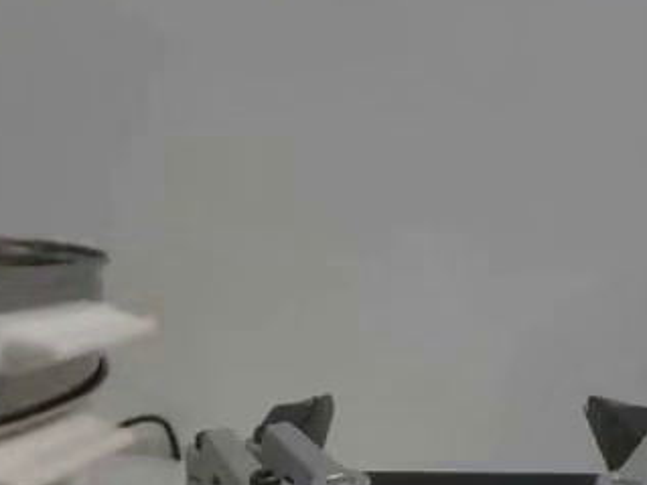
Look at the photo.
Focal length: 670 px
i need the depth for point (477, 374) 0.598 meters
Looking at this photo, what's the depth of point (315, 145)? 0.639 meters
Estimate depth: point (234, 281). 0.671 meters
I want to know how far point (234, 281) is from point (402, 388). 0.195 meters
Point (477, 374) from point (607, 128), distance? 0.250 meters
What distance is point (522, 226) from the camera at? 0.580 meters
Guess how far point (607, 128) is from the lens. 0.553 meters
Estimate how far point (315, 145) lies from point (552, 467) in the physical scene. 0.373 meters
